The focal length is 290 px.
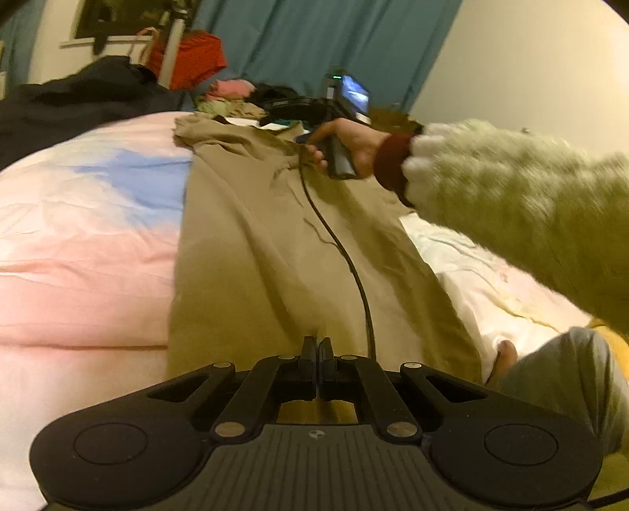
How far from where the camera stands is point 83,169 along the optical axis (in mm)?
265

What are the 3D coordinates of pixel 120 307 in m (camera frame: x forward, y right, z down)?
(0.196, -0.159, 0.030)

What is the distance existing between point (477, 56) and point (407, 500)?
7.299 feet

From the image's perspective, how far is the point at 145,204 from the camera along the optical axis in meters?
0.28

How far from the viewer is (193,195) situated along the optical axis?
0.30 meters

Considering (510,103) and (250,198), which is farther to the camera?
(510,103)

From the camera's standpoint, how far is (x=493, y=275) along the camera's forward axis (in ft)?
1.64

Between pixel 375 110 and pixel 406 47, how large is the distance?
2.030ft

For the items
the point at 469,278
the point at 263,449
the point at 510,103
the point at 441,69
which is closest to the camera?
the point at 263,449

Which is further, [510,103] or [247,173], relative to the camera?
[510,103]

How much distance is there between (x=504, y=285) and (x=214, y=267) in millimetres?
531

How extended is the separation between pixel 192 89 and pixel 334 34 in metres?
0.90

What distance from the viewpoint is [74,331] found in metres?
0.16

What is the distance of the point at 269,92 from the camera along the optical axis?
1.23 m

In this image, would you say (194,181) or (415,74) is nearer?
(194,181)

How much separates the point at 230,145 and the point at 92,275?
30.0 centimetres

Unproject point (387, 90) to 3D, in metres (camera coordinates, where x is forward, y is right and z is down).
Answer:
(1.717, 0.501, -1.272)

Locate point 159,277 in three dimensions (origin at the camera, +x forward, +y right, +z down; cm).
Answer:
(23.1, -14.0, 0.6)

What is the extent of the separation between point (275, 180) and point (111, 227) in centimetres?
23.1

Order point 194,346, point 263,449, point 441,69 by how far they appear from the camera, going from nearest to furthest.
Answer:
point 263,449 < point 194,346 < point 441,69

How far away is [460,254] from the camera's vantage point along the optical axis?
49.0 centimetres

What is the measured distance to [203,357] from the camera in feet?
0.59

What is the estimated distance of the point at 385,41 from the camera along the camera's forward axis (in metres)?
1.43
